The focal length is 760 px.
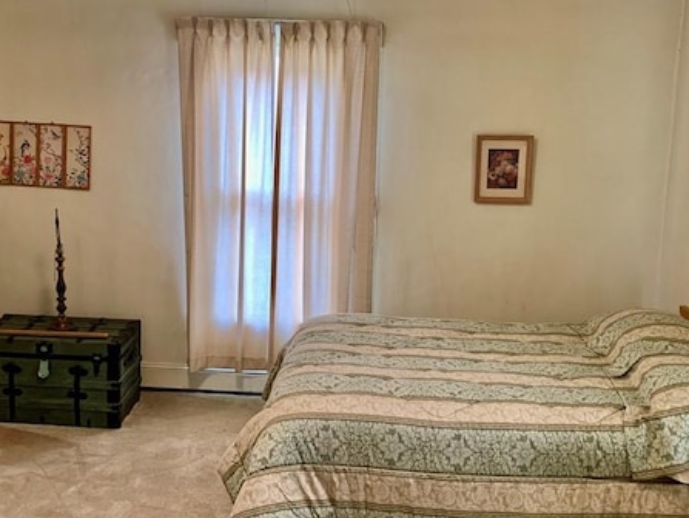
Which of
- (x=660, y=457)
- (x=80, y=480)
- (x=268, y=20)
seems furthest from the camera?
(x=268, y=20)

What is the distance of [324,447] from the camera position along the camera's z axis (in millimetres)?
2675

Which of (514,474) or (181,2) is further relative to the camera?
(181,2)

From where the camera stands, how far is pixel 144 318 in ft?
15.1

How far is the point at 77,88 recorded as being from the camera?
4.35 meters

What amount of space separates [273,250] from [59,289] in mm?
1220

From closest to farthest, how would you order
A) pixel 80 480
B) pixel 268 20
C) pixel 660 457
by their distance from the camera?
pixel 660 457 → pixel 80 480 → pixel 268 20

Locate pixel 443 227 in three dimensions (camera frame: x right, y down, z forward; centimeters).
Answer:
(57, -19, 446)

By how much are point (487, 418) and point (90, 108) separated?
9.64 ft

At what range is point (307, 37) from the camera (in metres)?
4.17

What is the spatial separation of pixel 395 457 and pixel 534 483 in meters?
0.48

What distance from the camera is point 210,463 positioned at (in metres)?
3.74

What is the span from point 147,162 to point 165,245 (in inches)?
19.8

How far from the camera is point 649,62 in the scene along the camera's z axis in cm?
427

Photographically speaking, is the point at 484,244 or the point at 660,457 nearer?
the point at 660,457

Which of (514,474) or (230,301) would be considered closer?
(514,474)

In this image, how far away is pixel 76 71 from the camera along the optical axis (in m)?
4.34

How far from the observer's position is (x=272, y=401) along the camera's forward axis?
2920mm

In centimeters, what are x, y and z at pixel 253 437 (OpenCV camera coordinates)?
(-33, 64, 277)

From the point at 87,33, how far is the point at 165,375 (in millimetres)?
2078

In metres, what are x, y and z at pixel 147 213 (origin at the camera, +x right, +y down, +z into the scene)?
(-1.17, -0.27, 4.47)

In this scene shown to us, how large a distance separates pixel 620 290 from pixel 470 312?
87cm

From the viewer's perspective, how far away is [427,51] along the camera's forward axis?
4299 mm
